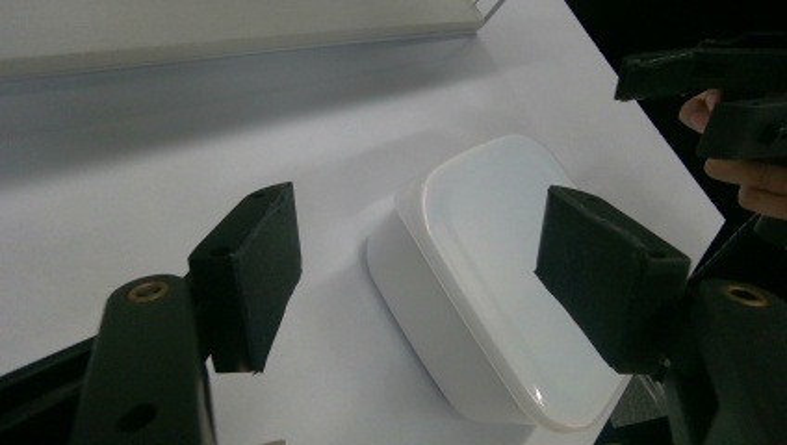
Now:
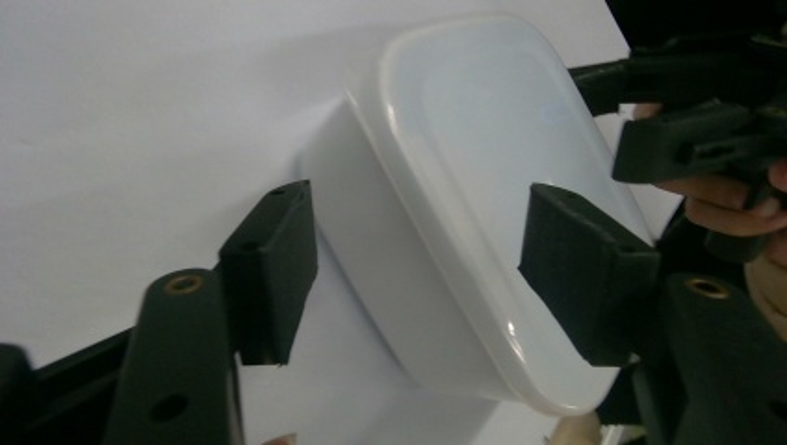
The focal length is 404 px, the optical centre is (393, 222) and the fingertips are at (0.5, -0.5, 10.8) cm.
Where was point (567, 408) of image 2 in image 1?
[571, 427]
